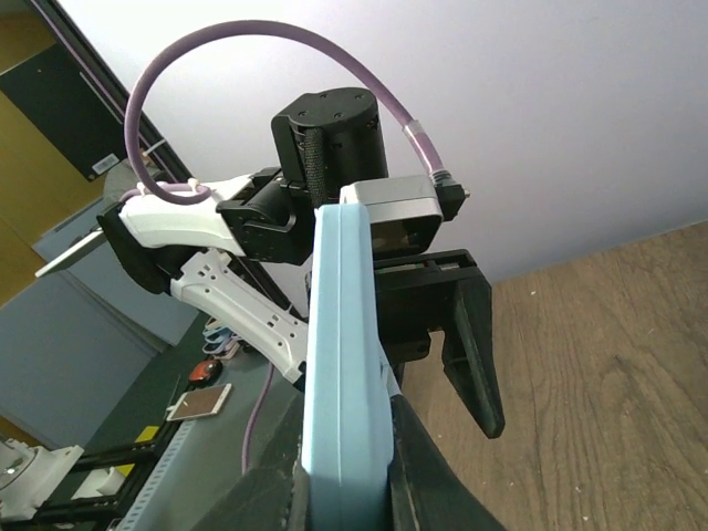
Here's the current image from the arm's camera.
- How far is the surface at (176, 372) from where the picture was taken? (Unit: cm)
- about 311.1 centimeters
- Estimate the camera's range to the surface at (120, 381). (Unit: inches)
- about 129.8 inches
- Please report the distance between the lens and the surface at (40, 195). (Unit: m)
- about 3.215 meters
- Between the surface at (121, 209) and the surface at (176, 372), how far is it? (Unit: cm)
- about 295.5 centimeters
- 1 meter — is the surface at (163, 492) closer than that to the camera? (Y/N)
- Y
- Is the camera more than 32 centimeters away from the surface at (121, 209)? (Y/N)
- Y
